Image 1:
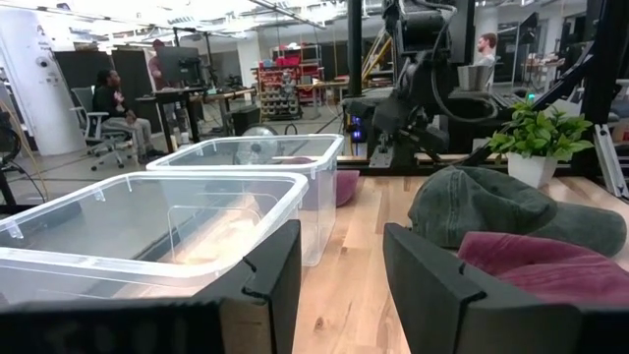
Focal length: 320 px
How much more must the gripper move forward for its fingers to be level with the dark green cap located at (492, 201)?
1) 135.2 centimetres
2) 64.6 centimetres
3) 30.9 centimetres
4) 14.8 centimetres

3

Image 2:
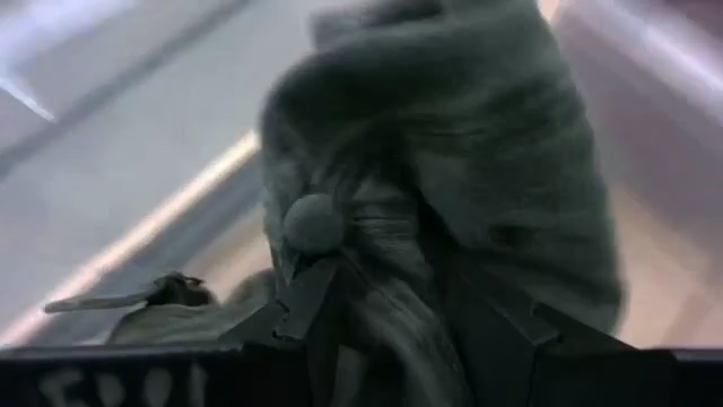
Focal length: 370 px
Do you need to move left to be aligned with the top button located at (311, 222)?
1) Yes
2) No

1

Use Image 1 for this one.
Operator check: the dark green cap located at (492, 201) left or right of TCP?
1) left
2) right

2

